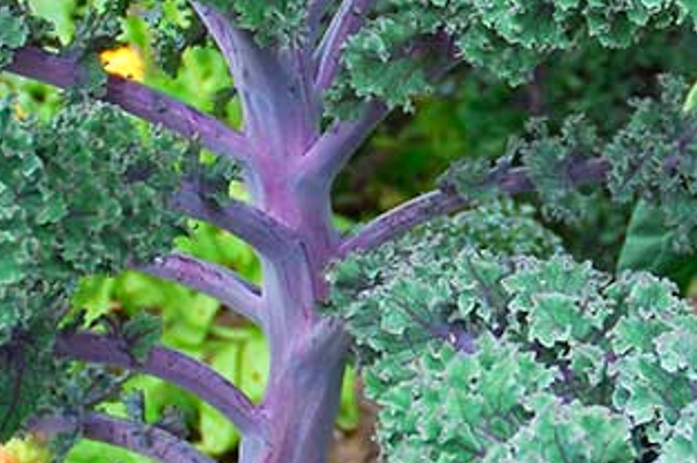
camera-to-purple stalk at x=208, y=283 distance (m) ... 1.25
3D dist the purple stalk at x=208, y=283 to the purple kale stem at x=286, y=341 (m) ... 0.04
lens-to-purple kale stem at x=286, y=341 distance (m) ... 1.23
